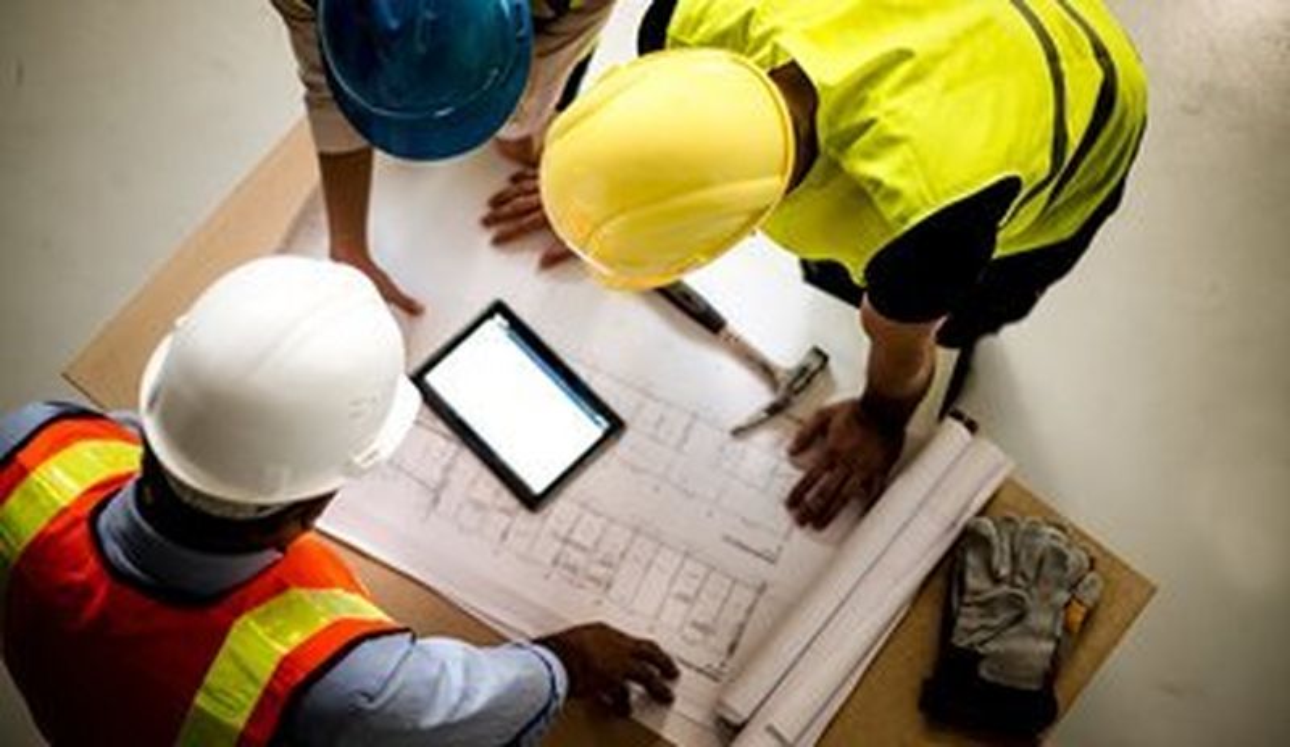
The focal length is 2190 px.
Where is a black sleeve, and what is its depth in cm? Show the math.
Location: (939, 257)
Opposite edges: (878, 310), (1019, 183)
Size in the image = sqrt((1019 - 878)**2 + (310 - 183)**2) = 190 px
Actual size ~ 20.6 cm
Depth = focal length * actual size / size in the image = 2190 * 20.6 / 190 = 237.4 cm
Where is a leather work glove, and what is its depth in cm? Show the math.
Location: (1008, 625)
Opposite edges: (977, 728), (1039, 520)
Size in the image = sqrt((1039 - 977)**2 + (728 - 520)**2) = 217 px
Actual size ~ 25.3 cm
Depth = focal length * actual size / size in the image = 2190 * 25.3 / 217 = 255.3 cm
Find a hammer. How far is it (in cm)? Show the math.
Location: (749, 355)
Opposite edges: (663, 286), (797, 397)
Size in the image = sqrt((797 - 663)**2 + (397 - 286)**2) = 174 px
Actual size ~ 22.0 cm
Depth = focal length * actual size / size in the image = 2190 * 22.0 / 174 = 276.9 cm
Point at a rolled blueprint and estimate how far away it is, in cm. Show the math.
Location: (842, 573)
Opposite edges: (726, 718), (961, 425)
Size in the image = sqrt((961 - 726)**2 + (718 - 425)**2) = 376 px
Actual size ~ 44.5 cm
Depth = focal length * actual size / size in the image = 2190 * 44.5 / 376 = 259.2 cm
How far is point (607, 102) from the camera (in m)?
2.313
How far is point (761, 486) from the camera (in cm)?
269.1
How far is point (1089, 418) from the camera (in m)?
3.205
